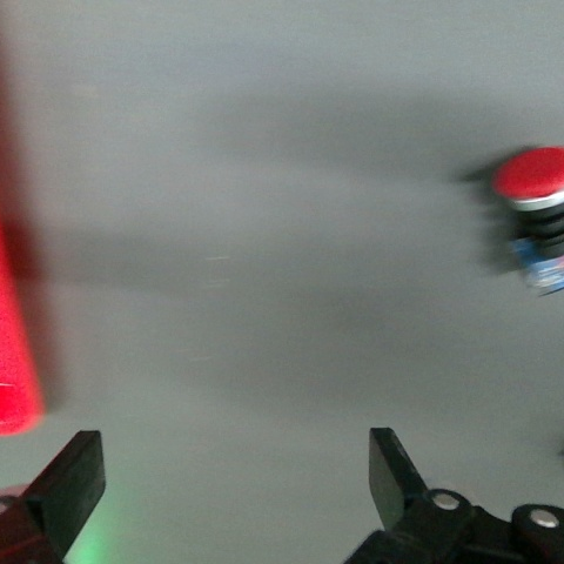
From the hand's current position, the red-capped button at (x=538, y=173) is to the right.
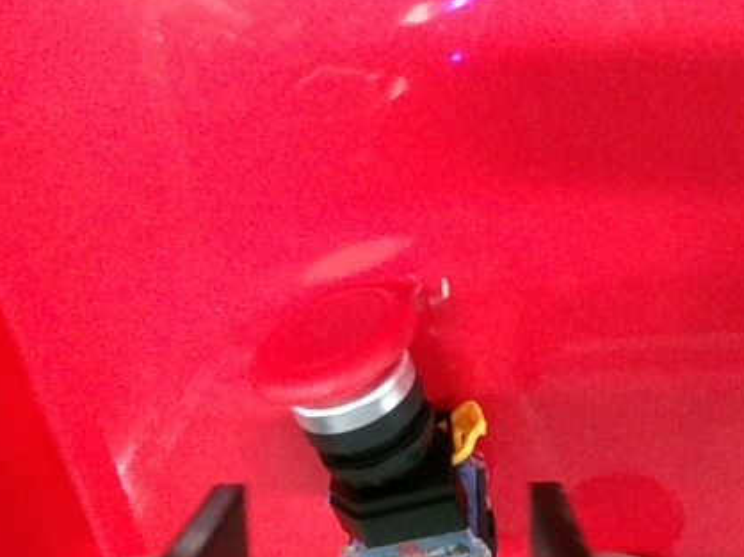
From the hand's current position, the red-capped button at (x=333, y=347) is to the left.
